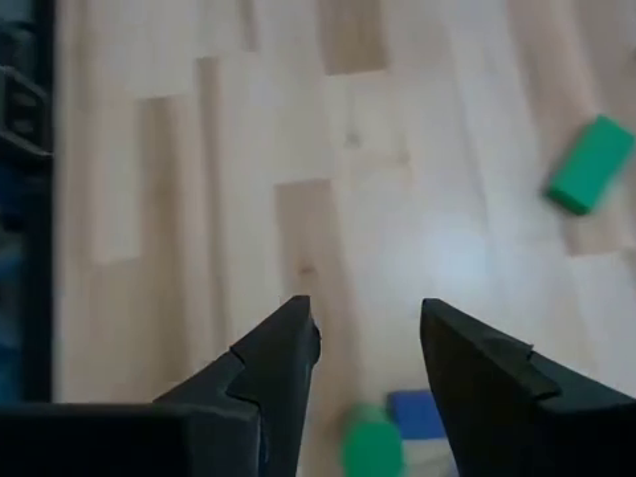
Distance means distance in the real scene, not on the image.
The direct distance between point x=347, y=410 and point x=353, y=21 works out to 259 mm.
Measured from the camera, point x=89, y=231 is 277 mm away.
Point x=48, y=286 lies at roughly 269 mm from the camera.
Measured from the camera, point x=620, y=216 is 264 mm away.
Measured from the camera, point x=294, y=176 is 279 mm away.
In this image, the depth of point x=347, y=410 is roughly 246 mm.
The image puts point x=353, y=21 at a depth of 304 mm.
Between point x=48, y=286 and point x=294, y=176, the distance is 168 mm.
